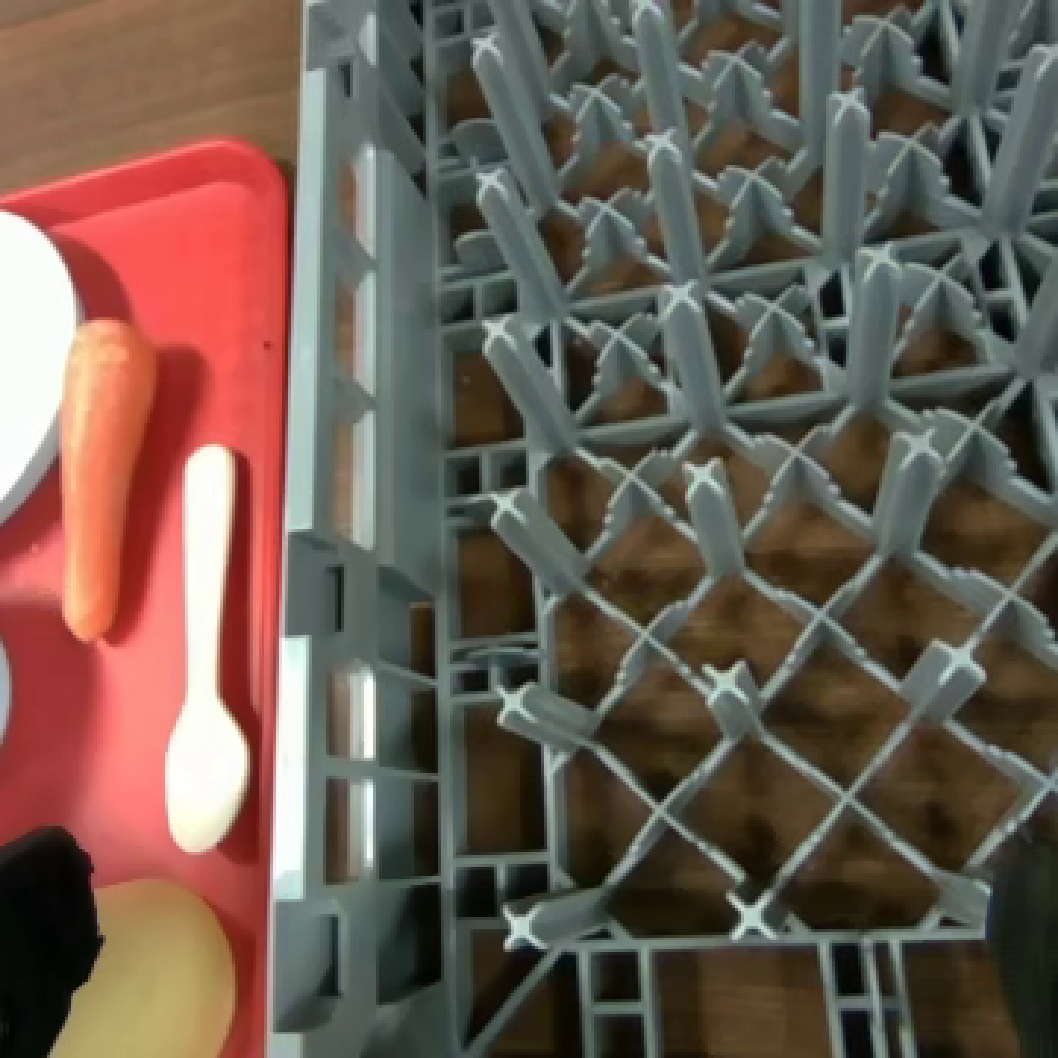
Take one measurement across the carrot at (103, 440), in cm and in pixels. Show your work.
Physical size ~ 12.9 cm
Edges: (84, 639), (116, 320)
Apparent size = sqrt((116 - 84)**2 + (639 - 320)**2) = 321 px
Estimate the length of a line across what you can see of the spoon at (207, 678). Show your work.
Physical size ~ 15.5 cm
Edges: (207, 448), (207, 850)
Apparent size = 850 - 448 = 402 px
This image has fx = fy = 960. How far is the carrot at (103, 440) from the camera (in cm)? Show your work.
Distance = focal length * physical size / apparent size = 960 * 12.9 / 321 = 38.6 cm
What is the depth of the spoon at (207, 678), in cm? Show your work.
Distance = focal length * physical size / apparent size = 960 * 15.5 / 402 = 37.0 cm
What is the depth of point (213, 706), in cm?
35.0
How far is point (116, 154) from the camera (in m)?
0.470
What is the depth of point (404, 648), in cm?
32.4
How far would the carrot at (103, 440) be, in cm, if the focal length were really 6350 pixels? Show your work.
Distance = focal length * physical size / apparent size = 6350 * 12.9 / 321 = 255.2 cm
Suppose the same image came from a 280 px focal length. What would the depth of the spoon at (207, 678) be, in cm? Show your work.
Distance = focal length * physical size / apparent size = 280 * 15.5 / 402 = 10.8 cm
